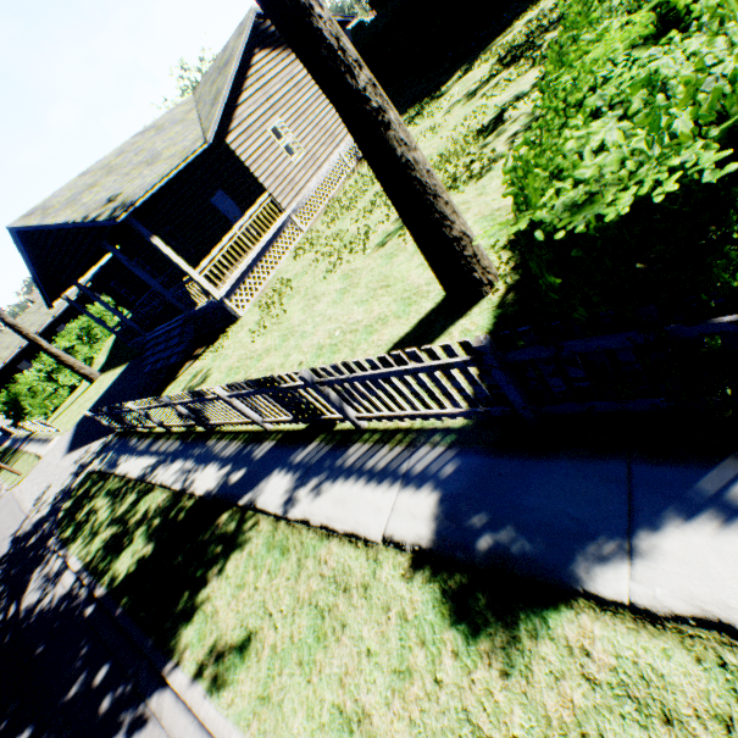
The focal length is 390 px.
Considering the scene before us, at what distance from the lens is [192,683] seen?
445 centimetres

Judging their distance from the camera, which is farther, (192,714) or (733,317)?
(192,714)

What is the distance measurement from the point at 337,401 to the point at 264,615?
2.61 metres

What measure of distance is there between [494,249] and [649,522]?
4.71 metres

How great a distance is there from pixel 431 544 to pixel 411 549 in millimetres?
220

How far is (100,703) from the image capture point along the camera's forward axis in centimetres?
541

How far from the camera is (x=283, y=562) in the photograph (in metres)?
4.76

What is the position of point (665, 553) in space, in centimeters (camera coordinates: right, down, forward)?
(200, 124, 258)

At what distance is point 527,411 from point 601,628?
69.2 inches

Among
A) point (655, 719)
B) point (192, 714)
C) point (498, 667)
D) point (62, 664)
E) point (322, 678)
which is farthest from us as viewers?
point (62, 664)

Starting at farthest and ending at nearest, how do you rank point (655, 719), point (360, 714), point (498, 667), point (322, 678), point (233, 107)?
point (233, 107) > point (322, 678) > point (360, 714) > point (498, 667) > point (655, 719)

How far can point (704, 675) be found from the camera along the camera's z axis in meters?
2.14

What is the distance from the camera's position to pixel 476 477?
3.85 m

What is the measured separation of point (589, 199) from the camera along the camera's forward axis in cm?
197

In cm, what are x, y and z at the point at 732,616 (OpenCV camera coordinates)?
(212, 144, 221)

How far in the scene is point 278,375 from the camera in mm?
5386

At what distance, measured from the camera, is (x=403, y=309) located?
7.14 meters

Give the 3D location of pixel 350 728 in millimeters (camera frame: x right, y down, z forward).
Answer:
(-144, 2887, 3108)

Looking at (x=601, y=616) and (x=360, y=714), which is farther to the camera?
(x=360, y=714)

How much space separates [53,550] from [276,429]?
334 inches

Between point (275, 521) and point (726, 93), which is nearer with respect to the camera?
point (726, 93)

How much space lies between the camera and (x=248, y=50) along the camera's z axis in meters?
15.4

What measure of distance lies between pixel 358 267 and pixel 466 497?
7.35 m
